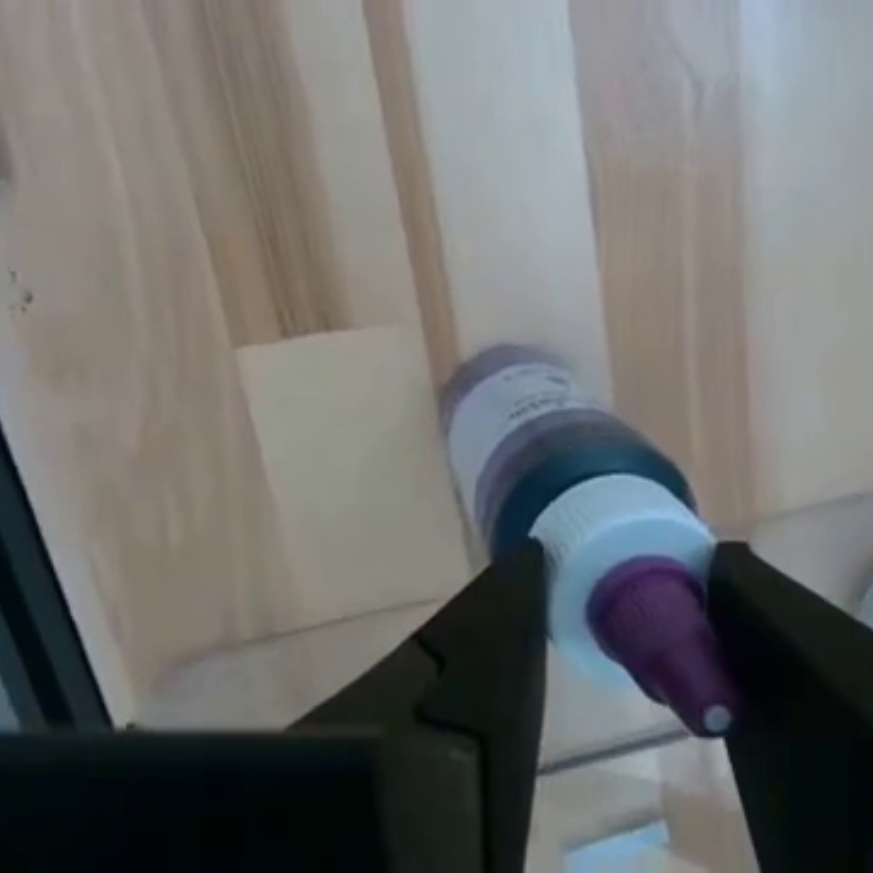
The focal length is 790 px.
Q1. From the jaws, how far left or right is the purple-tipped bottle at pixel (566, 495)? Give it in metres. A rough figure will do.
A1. left 0.01

